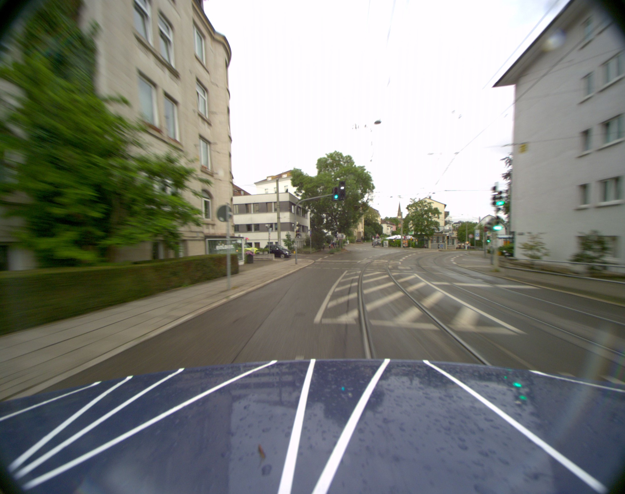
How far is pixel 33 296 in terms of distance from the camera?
4201 mm

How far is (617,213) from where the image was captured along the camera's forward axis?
10.1m

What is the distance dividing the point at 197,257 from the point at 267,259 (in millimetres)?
11959

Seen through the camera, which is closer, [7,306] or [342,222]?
[7,306]

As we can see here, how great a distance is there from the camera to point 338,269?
45.5ft

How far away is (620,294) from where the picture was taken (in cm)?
655

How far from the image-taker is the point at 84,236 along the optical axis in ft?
21.6

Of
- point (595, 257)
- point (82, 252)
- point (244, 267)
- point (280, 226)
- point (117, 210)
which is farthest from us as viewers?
point (280, 226)

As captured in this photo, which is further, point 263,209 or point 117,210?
point 263,209

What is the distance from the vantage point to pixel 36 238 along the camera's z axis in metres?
6.76

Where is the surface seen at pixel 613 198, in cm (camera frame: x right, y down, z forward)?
(1413, -238, 1036)

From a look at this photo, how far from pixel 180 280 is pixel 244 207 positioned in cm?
3086

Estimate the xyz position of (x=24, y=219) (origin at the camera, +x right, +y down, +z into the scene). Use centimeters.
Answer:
(-739, -76, 560)

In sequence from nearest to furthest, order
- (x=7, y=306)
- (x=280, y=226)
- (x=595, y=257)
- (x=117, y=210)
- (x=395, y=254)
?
(x=7, y=306) < (x=117, y=210) < (x=595, y=257) < (x=395, y=254) < (x=280, y=226)

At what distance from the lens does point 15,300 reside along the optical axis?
388 cm

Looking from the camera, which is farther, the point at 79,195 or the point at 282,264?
the point at 282,264

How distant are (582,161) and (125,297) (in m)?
20.9

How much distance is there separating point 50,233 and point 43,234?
16cm

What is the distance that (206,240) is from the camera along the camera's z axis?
1339 cm

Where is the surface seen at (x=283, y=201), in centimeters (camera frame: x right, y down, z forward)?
(-489, -781, 3548)

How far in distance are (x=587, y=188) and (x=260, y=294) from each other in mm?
17627

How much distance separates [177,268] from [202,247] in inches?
219

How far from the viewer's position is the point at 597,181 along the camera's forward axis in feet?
35.9
